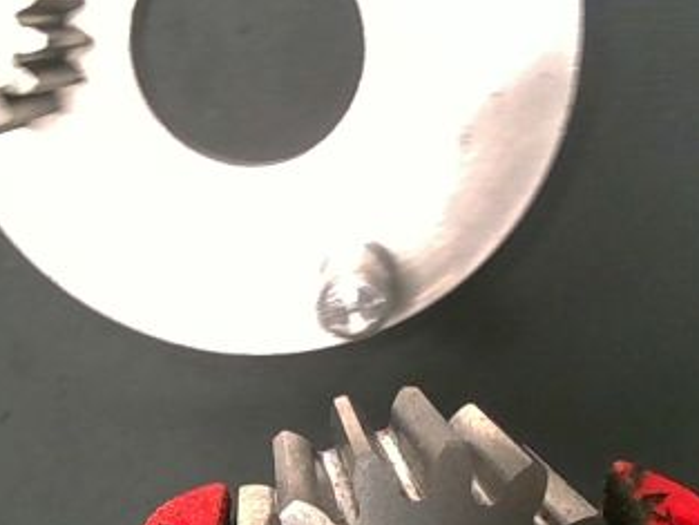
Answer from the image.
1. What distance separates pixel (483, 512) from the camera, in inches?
3.3 inches.
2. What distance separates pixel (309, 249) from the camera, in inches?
7.4 inches.
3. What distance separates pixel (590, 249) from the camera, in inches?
7.5 inches.
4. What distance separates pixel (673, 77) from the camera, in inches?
7.2 inches.
